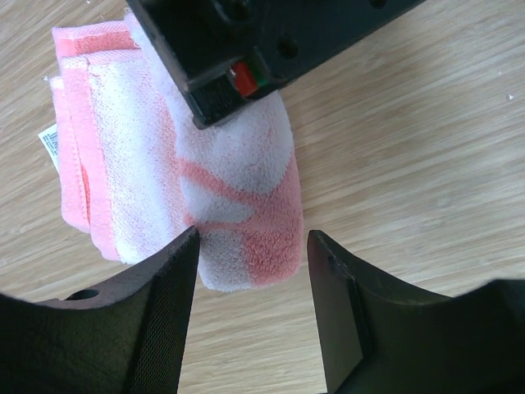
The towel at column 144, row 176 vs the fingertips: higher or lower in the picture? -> higher
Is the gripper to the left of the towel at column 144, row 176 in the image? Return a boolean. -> false
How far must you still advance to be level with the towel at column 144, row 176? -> about 4.7 centimeters
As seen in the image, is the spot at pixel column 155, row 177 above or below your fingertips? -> above
